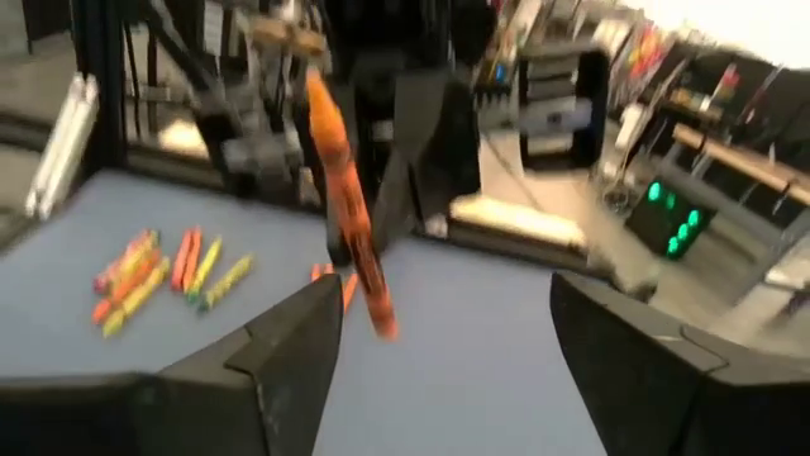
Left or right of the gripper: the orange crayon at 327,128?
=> Measured against the claw, the orange crayon at 327,128 lies left.
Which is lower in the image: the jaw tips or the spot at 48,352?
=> The spot at 48,352 is lower in the image.
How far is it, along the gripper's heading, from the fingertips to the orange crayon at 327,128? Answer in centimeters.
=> Depth-wise, along the approach, the orange crayon at 327,128 lies in front of the fingers by 0.7 centimeters.
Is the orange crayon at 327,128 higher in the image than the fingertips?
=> Yes.
